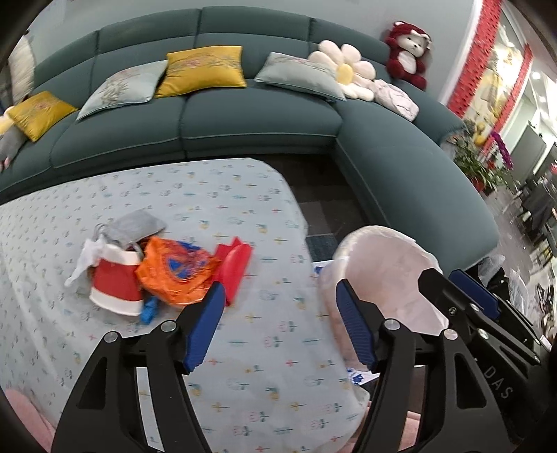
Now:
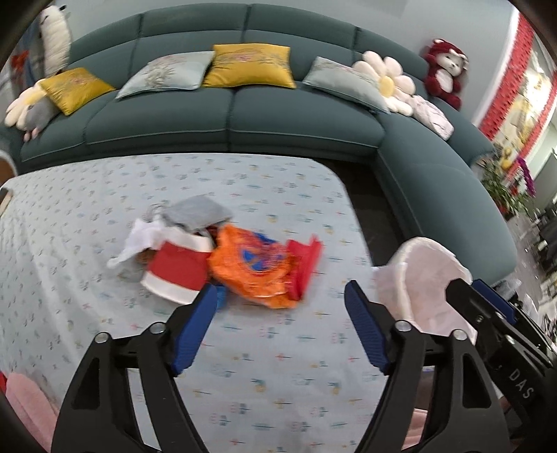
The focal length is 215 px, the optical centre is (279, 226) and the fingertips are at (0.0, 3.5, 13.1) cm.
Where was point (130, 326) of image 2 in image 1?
[88, 337]
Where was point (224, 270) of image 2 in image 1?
[150, 281]
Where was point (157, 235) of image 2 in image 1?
[98, 252]
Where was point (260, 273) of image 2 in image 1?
[185, 280]
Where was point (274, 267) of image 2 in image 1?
[196, 274]
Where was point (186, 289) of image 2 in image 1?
[124, 300]
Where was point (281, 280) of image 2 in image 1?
[201, 286]
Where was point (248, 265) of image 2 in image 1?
[174, 274]
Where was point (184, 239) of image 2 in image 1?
[113, 255]
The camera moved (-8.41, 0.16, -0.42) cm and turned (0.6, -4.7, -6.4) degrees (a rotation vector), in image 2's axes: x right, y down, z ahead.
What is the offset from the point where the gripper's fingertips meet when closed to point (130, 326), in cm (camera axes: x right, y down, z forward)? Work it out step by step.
In image 1: (88, 337)
Lens distortion: too large to triangulate
Depth by eye ≈ 21.0 cm
Right of the camera ≈ -19.7 cm
Down from the camera ≈ 13.2 cm
From the fingertips = (right, down, depth) − fingertips = (-19.7, 13.2, 21.0) − (0.0, 3.5, 13.1) = (-19.7, 9.7, 7.9) cm
Is that point where the fingertips would close? no
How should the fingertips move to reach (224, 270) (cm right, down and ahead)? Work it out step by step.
In image 1: (150, 281)
Lens distortion: too large to triangulate
Depth by eye ≈ 24.7 cm
Right of the camera ≈ -6.6 cm
Down from the camera ≈ 5.3 cm
From the fingertips = (right, down, depth) − fingertips = (-6.6, 5.3, 24.7) − (0.0, 3.5, 13.1) = (-6.6, 1.8, 11.6) cm
Is that point where the fingertips would close? no
